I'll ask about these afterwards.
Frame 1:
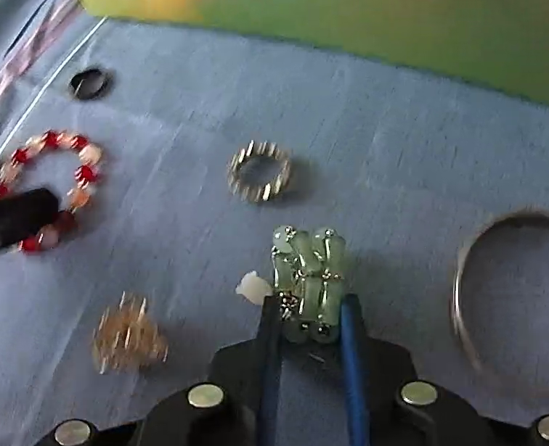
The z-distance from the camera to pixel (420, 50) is 15.9 cm.
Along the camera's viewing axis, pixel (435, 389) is 7.6 cm out.
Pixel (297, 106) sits 17.1 cm from the camera.
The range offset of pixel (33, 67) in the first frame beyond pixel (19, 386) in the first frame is 8.2 cm.
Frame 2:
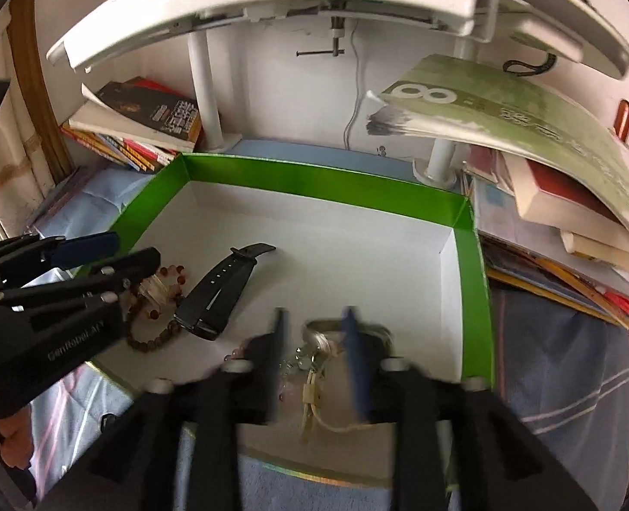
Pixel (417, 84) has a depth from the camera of 14.3 cm.
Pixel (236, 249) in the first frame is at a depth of 14.8 cm.
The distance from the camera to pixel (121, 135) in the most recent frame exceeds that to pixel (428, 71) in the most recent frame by 11.5 cm.
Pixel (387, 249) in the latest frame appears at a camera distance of 24.3 cm.
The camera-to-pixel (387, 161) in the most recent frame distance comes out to 37.5 cm.
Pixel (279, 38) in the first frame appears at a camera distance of 18.7 cm.
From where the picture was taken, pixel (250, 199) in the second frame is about 25.1 cm away.
